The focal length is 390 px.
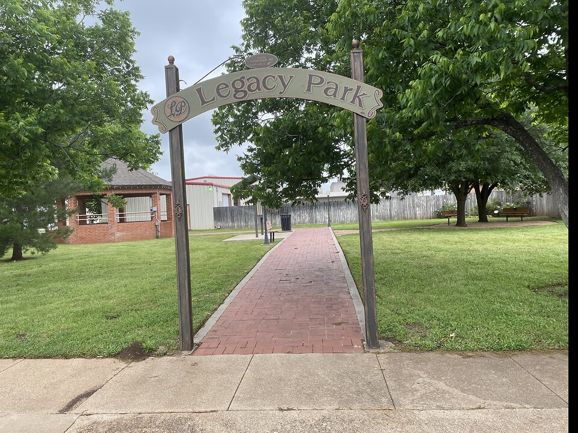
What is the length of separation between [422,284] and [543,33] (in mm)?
4310

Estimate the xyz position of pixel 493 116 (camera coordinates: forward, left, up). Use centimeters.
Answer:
(619, -322, 157)

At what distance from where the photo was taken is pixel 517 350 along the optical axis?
4.16 m

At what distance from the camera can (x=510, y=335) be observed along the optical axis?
451 centimetres

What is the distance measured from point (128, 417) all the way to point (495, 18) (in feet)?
18.2

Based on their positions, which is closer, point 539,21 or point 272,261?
point 539,21

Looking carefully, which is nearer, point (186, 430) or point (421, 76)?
point (186, 430)

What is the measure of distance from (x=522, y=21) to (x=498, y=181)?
15630 mm

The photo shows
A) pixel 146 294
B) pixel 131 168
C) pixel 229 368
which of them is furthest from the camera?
pixel 131 168

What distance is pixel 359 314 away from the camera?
559 centimetres

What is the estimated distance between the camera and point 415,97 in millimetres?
4917

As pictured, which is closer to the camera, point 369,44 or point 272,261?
point 369,44

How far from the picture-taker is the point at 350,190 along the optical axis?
29.3 feet

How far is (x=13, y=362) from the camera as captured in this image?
4.33 metres

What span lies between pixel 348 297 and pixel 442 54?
4.00 metres

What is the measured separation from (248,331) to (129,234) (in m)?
19.4

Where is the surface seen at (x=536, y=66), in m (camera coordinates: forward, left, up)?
(5.77, -3.62, 2.20)

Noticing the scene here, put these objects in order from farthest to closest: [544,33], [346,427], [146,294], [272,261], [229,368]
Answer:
[272,261] > [146,294] > [544,33] > [229,368] > [346,427]

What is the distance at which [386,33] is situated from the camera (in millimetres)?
5836

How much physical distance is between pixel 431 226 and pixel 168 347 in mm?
19582

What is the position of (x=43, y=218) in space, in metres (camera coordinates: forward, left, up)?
(13.29, 8.57, -0.07)

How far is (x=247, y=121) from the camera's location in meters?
8.81

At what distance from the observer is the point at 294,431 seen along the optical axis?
279cm
